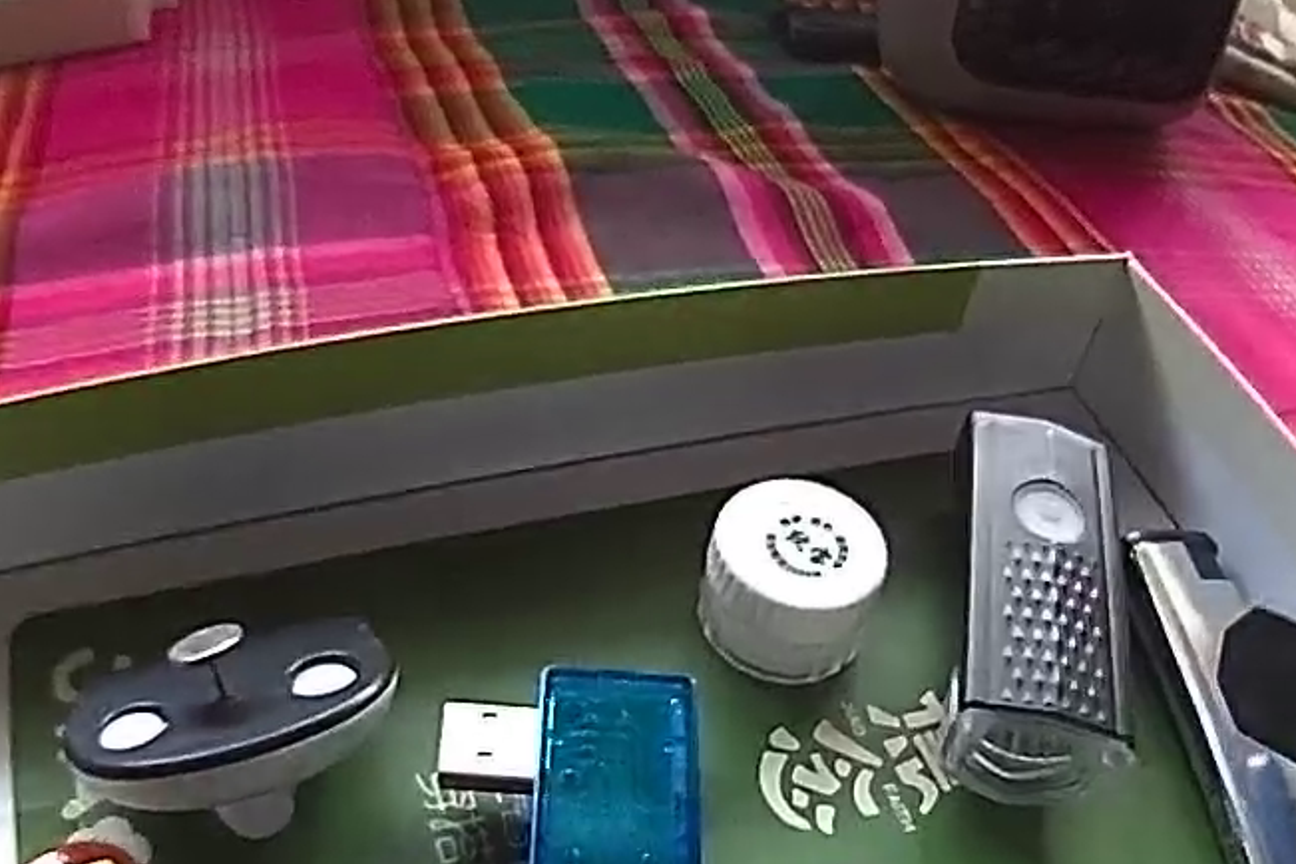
If the gripper fingers can only open to 4 cm, is the white cap at (787, 568) too wide to fit between them? Return JSON.
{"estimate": false}
The black remote is fixed in place; which horizontal direction should the white cap at (787, 568) be shifted to reach it? Return JSON.
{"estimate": "right"}
